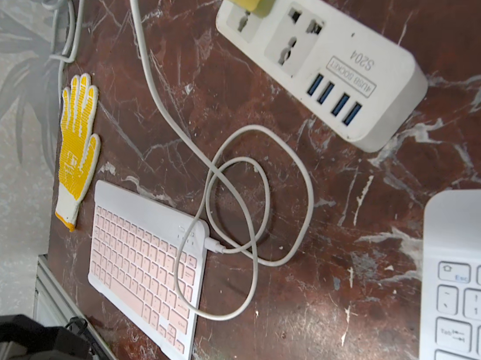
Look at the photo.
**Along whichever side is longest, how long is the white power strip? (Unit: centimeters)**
11.2

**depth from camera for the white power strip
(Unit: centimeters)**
16.4

